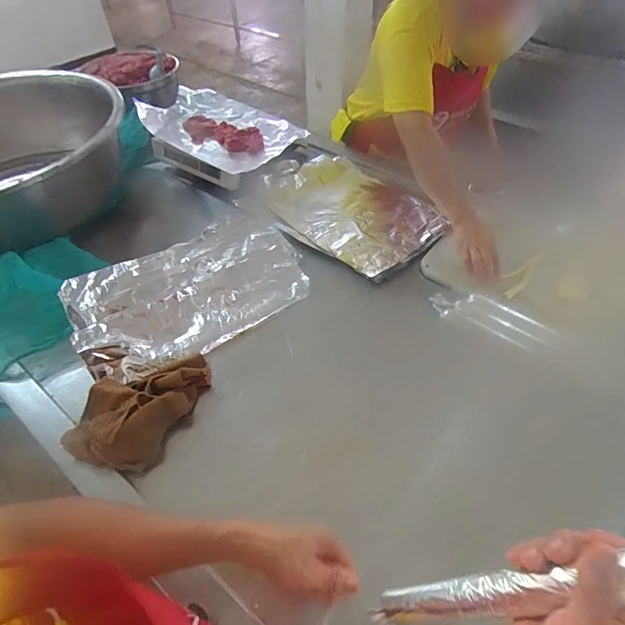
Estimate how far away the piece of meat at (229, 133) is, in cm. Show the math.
Endpoints: (183, 126), (264, 143)
Real span: about 22.5 cm
Span in the image = sqrt((264 - 183)^2 + (143 - 126)^2) = 83 px
Focal length: about 400 px
Depth = focal length * real span / span in the image = 400 * 22.5 / 83 = 108.4 cm
